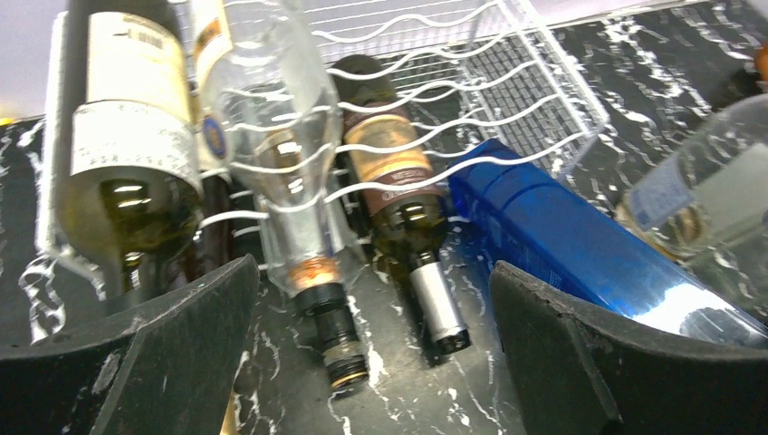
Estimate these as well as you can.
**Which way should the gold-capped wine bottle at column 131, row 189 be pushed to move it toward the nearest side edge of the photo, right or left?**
left

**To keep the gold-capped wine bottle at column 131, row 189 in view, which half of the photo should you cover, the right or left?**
right

